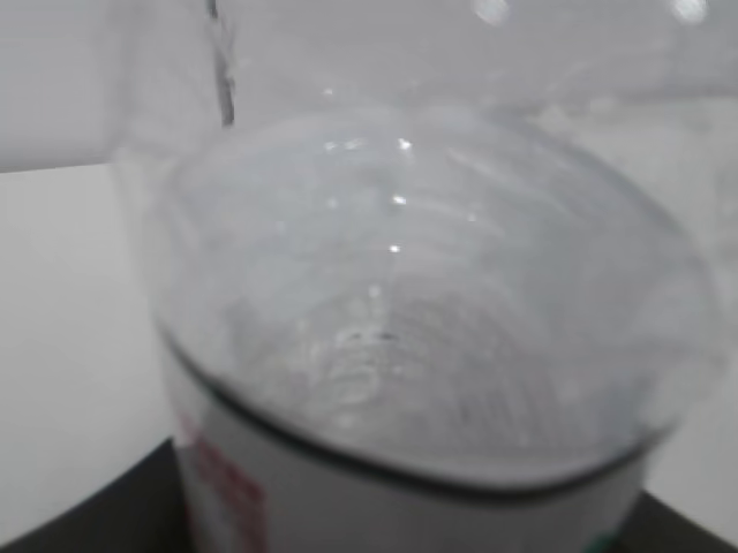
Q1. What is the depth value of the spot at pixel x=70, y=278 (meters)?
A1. Estimated at 0.273 m.

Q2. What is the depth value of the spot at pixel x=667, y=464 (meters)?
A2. Estimated at 0.200 m.

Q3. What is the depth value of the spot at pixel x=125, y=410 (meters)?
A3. Estimated at 0.217 m.

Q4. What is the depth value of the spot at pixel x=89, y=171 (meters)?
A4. Estimated at 0.344 m.

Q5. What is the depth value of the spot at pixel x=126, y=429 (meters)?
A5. Estimated at 0.211 m.

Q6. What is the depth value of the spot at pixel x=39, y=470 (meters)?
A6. Estimated at 0.199 m.

